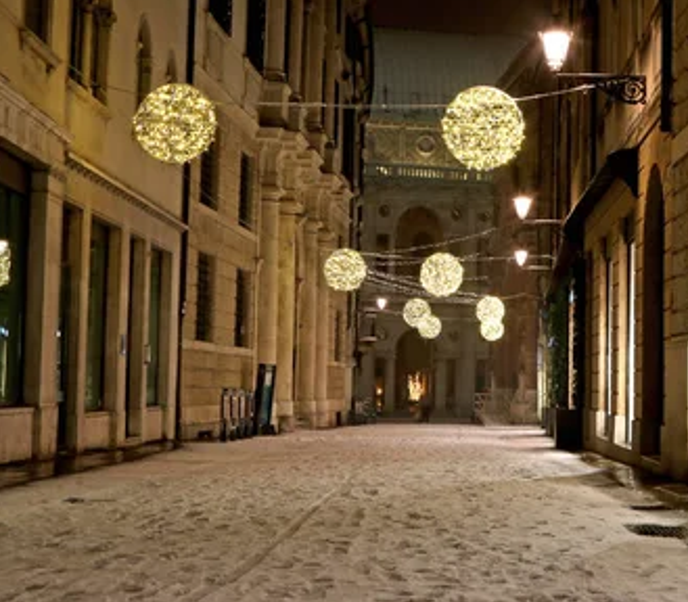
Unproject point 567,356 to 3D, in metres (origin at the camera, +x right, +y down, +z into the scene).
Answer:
(5.31, 1.32, 28.38)

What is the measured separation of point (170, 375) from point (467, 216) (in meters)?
49.2

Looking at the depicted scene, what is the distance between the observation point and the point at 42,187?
640 inches

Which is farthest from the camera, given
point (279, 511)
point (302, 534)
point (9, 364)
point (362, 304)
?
point (362, 304)

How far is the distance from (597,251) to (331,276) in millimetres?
8523

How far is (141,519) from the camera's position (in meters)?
9.29

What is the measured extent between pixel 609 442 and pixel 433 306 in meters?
51.5

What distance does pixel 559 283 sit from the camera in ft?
103

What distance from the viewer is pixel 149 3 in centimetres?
2144

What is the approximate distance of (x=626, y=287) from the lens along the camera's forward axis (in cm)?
1877

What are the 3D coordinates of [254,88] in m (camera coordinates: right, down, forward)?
(-2.23, -5.31, 30.42)

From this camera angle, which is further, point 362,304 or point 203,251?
point 362,304

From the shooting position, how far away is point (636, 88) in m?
16.3

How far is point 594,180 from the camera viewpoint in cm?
1920

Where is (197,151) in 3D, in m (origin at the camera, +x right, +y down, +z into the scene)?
(-1.85, -1.91, 15.59)

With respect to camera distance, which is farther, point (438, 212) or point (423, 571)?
point (438, 212)

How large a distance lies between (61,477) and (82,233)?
18.6 feet

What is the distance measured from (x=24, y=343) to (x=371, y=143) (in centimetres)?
5552

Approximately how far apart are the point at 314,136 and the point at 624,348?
20203 mm

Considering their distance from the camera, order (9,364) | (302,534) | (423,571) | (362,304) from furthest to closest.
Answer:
(362,304) → (9,364) → (302,534) → (423,571)

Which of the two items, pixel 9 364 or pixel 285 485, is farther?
pixel 9 364

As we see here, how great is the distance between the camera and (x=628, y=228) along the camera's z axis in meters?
18.5

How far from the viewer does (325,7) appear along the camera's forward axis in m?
39.7
